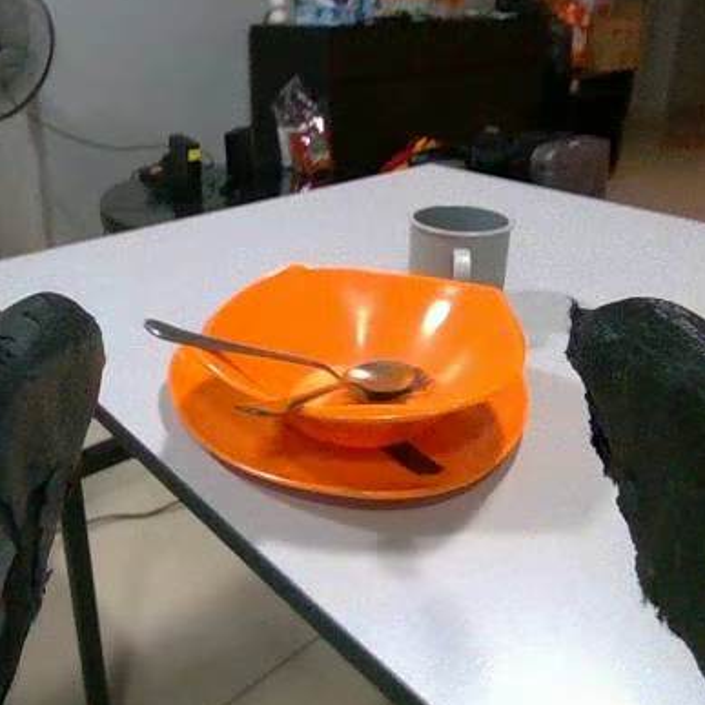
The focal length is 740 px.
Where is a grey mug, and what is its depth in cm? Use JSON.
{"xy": [458, 246], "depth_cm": 52.4}
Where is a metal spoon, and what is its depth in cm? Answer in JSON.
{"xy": [383, 378], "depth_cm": 42.4}
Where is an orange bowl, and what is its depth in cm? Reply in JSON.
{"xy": [345, 352], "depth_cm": 46.6}
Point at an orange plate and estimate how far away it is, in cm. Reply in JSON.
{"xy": [336, 454], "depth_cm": 39.2}
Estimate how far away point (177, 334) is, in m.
0.39
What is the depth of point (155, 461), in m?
0.41
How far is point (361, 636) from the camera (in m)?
0.29
